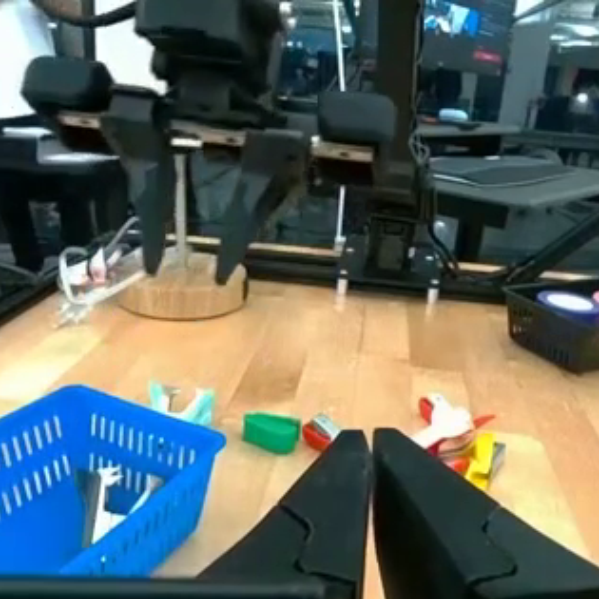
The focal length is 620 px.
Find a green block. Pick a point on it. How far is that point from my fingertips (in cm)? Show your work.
Where the fingertips would meet: at (365, 456), depth ≈ 11.0 cm
Green block: at (270, 430), depth ≈ 42.3 cm
Ahead = object depth - fingertip depth = 42.3 - 11.0 = 31.3 cm
Right of the fingertips ≈ -3.6 cm
Down from the fingertips ≈ 3.7 cm
Straight-line distance = √(ahead² + right² + down²) = √(31.3² + (-3.6)² + 3.7²) = 31.7 cm
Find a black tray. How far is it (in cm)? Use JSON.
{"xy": [582, 345], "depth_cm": 56.7}
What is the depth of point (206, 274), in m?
0.66
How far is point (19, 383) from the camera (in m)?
0.48
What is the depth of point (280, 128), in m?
0.33
